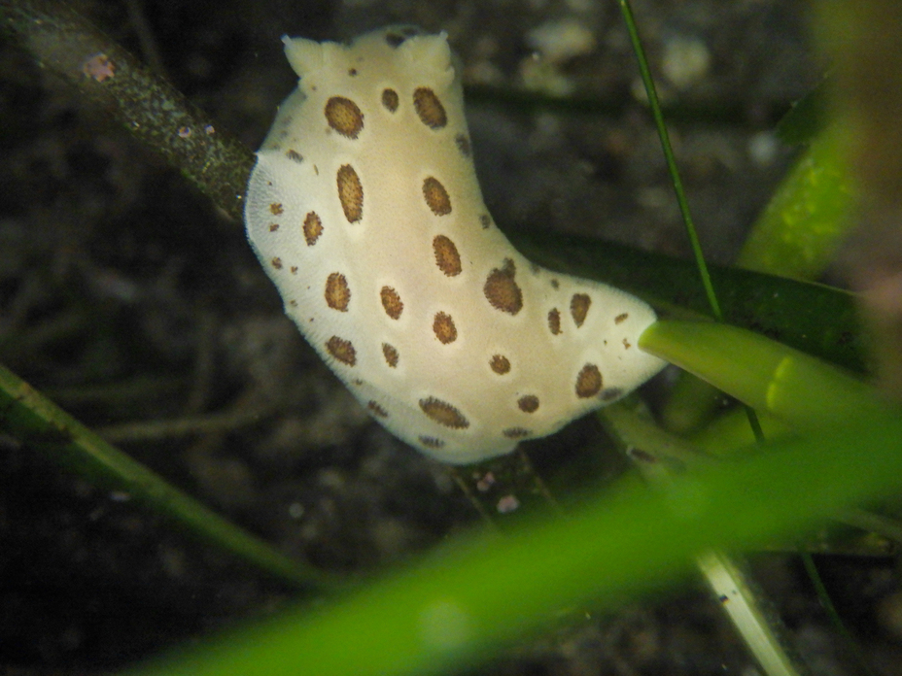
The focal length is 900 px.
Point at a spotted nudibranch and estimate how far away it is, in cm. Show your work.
Location: (424, 259)
Edge pixels: (284, 39), (549, 432)
Size in pixels = sqrt((549 - 284)^2 + (432 - 39)^2) = 474 px
Real size: about 4.6 cm
Distance = focal length * real size / size in pixels = 900 * 4.6 / 474 = 8.7 cm
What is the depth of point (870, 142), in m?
0.045
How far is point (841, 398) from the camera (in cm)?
6.9
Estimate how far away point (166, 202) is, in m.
0.120
